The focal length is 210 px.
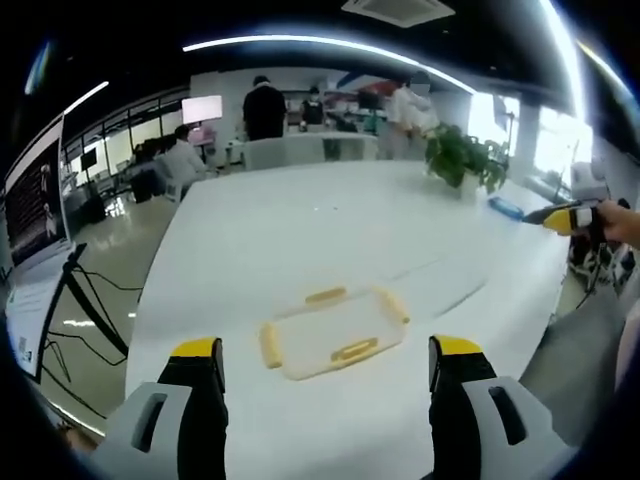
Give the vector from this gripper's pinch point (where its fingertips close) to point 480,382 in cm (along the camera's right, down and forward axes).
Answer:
(6.1, 0.4, -7.4)

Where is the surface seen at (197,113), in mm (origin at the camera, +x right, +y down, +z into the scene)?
(-1679, -1651, 2024)

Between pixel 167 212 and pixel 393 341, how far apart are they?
134.86 inches

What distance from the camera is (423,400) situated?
0.577 feet

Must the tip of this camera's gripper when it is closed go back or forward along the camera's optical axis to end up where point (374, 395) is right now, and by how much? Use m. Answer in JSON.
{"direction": "forward", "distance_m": 0.066}

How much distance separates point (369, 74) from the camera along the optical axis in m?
4.023

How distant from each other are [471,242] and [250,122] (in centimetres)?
235.7

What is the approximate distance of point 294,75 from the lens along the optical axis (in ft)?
12.412

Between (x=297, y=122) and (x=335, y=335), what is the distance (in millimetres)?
5015

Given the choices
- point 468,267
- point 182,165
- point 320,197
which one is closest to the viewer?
point 468,267

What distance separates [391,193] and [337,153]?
10.294 feet

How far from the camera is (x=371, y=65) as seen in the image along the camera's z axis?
3.674 meters

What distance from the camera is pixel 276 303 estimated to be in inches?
12.26

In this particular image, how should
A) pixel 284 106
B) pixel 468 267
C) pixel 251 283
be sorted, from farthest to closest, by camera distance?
pixel 284 106, pixel 468 267, pixel 251 283

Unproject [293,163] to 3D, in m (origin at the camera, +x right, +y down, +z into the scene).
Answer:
(-0.179, -0.418, 1.098)

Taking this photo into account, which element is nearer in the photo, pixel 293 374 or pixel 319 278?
pixel 293 374

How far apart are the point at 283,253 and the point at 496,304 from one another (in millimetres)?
435

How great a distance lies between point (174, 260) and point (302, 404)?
399mm

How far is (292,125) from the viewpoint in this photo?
4.391 meters

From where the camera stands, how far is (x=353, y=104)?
4.299m

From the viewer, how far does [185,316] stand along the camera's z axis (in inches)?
10.62

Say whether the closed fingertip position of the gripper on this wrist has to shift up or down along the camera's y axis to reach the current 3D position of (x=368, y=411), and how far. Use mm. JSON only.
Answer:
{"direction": "down", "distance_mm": 138}

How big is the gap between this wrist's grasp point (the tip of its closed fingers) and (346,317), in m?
0.181

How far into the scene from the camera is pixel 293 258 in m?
0.408

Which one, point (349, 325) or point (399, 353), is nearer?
point (399, 353)

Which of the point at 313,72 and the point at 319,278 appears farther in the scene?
the point at 313,72

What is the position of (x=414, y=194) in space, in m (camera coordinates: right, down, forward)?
(0.332, -0.172, 0.741)
